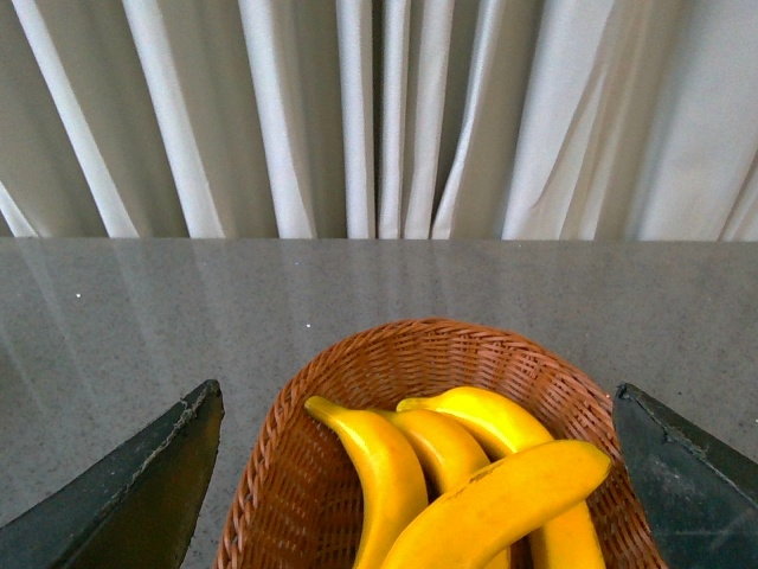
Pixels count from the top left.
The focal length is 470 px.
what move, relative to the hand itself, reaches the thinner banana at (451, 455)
right: 1.5 in, down: 6.7 in, forward: 5.1 in

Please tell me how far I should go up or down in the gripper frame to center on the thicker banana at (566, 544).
down: 6.9 in

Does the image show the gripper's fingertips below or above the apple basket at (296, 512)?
above

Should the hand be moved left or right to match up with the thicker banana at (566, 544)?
right

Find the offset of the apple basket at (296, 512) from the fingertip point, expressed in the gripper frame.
left: 2.4 in, down: 7.9 in, forward: 4.3 in

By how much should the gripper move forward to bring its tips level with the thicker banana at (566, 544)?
2.9 in

